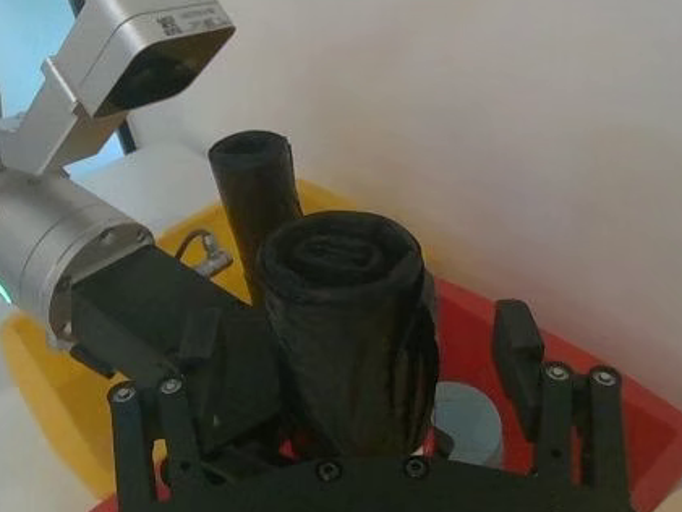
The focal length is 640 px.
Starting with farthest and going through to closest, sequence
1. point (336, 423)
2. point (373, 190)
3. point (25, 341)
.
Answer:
point (373, 190) → point (25, 341) → point (336, 423)

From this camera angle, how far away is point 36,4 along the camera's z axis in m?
0.82

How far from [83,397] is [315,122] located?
271 millimetres

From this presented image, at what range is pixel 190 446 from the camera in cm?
12.9

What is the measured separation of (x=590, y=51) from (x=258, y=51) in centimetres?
31.5

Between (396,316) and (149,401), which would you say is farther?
(396,316)

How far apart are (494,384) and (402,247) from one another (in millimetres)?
239

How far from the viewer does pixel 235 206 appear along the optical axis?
37.8 cm

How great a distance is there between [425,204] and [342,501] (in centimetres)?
36.1

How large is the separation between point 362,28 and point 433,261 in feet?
0.58

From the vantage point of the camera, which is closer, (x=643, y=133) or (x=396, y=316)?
(x=396, y=316)

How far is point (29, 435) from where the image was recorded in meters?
0.43

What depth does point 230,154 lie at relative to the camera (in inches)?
14.73

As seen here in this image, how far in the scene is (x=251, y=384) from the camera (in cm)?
21.7

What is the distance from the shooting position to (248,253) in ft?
1.32

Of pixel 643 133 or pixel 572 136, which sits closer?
pixel 643 133

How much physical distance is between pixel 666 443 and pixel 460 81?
21.5 centimetres

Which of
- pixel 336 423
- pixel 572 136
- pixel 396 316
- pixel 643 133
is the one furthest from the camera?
pixel 572 136

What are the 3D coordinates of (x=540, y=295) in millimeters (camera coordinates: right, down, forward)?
(125, 25, 405)

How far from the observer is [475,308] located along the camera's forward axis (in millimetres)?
377

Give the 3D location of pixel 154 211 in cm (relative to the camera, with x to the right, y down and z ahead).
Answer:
(-19.2, -4.6, 65.3)

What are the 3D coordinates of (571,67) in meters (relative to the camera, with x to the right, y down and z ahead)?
(0.112, -0.092, 0.305)

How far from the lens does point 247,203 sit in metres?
0.37
